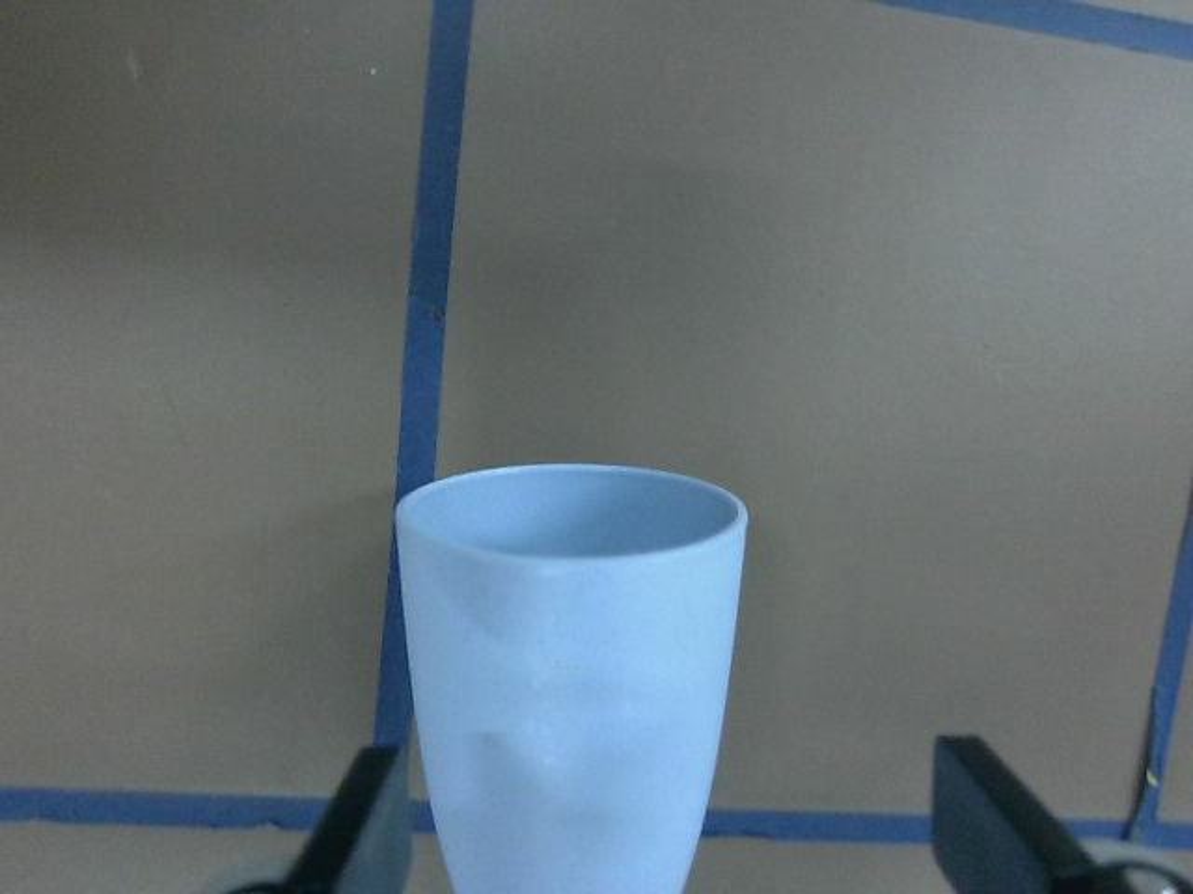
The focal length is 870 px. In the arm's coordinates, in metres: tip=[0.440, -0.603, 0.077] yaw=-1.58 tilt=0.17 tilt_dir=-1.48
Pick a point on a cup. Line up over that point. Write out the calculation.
Cup: at (569, 591)
Where the gripper would land: (641, 718)
Error right in the picture ≈ -0.015 m
Error up in the picture ≈ 0.029 m
Picture right, in the arm's axes = (cos(yaw), sin(yaw)) = (cos(-1.58), sin(-1.58)) = (-0.009, -1.000)
Picture up, in the arm's axes = (-sin(yaw), cos(yaw)) = (1.000, -0.009)
Move = error right × picture right + error up × picture up = -0.015 × (-0.009, -1.000) + 0.029 × (1.000, -0.009) = (0.029, 0.015) m
New position = tip + move = (0.440, -0.603) + (0.029, 0.015) = (0.469, -0.588) m
Length of the move = √(0.029² + 0.015²) = 0.033 m
Already lined up (within 0.02 m)? 0.033 ≥ 0.02, so no
